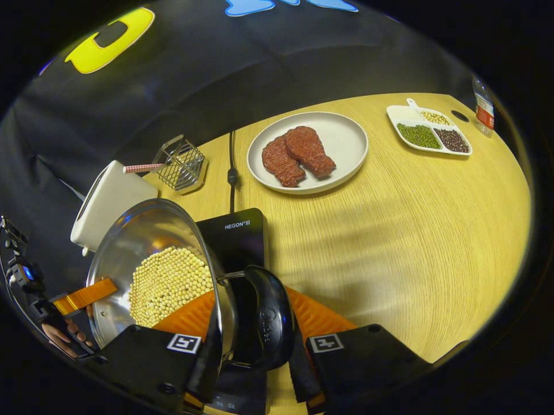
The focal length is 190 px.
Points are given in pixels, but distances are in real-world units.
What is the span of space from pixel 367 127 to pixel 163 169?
0.415 meters

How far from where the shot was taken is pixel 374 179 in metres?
0.240

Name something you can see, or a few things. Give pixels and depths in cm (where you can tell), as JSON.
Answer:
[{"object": "bottle", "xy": [483, 106]}, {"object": "black induction cooktop", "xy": [238, 237], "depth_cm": 20.1}, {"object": "round plate", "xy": [339, 144], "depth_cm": 29.1}]

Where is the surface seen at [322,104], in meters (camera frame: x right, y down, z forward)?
(0.126, -0.303, 0.402)

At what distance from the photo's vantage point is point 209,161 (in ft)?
1.366

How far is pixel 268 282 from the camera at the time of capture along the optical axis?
99mm

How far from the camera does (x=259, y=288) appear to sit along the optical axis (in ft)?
0.317

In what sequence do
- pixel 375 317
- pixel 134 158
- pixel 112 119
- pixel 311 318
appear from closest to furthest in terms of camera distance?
pixel 311 318 < pixel 375 317 < pixel 112 119 < pixel 134 158

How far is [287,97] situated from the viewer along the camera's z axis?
0.391 meters

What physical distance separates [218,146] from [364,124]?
35.7 cm

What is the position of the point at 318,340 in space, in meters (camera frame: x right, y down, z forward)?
(0.022, 0.068, 0.062)

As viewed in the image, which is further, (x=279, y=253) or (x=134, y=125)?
(x=134, y=125)

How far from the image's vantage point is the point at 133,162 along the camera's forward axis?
1.560 ft

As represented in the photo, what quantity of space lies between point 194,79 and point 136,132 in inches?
10.36

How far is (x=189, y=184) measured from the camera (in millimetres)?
353

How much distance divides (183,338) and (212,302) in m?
0.047

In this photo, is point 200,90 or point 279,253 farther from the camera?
point 200,90

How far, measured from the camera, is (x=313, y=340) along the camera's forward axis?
63 millimetres
